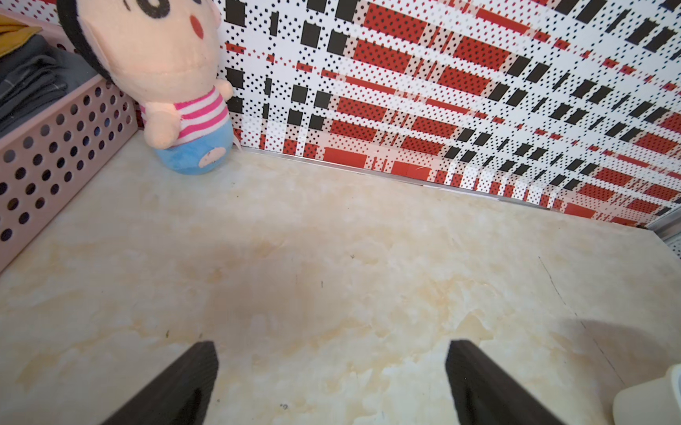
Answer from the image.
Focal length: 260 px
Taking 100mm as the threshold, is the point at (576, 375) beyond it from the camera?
Yes.
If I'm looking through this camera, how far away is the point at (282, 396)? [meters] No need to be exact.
0.20m.
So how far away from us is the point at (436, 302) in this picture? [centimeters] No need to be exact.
29cm.
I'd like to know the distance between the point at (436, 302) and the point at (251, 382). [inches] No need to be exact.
8in.
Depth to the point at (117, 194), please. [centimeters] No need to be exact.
25cm.
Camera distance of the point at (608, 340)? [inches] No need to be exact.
13in.
